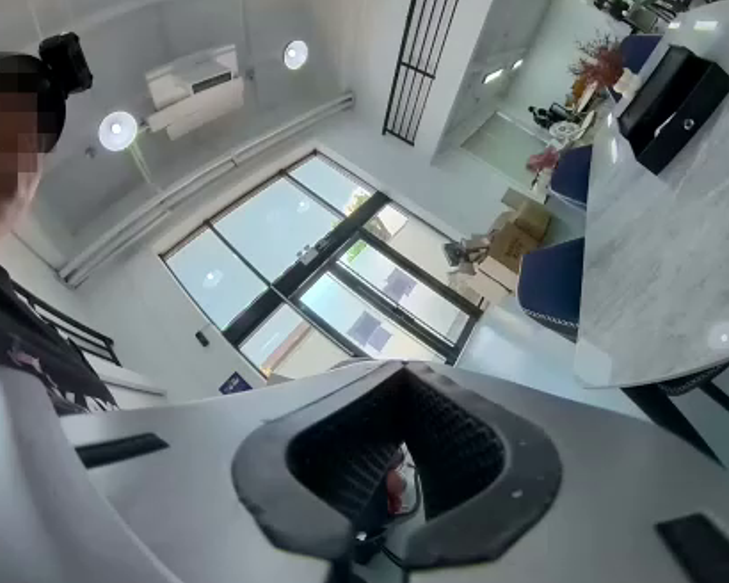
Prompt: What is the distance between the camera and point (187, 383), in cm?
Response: 294.8 cm.

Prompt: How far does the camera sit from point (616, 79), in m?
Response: 0.486 m.

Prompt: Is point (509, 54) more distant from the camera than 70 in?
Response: Yes.

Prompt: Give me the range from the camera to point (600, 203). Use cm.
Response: 51.9 cm.

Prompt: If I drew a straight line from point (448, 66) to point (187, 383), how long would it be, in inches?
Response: 218.6 in.

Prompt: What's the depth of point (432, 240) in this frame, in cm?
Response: 413.3 cm.

